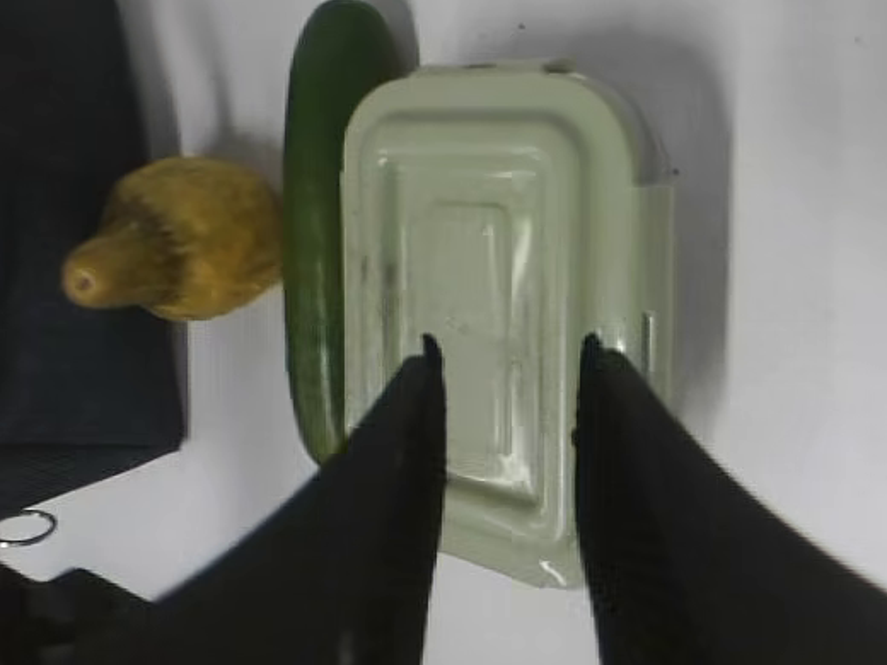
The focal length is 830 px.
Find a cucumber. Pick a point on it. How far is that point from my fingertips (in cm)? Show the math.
Where the fingertips would meet: at (507, 407), depth ≈ 12.1 cm
Cucumber: at (347, 57), depth ≈ 29.2 cm
Ahead = object depth − fingertip depth = 29.2 − 12.1 = 17.1 cm
Right of the fingertips ≈ -5.7 cm
Down from the fingertips ≈ -8.6 cm
Distance = √(ahead² + right² + down²) = √(17.1² + (-5.7)² + (-8.6)²) = 20.0 cm
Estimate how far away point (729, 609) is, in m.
0.06
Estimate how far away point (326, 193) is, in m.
0.29
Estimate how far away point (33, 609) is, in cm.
53.3
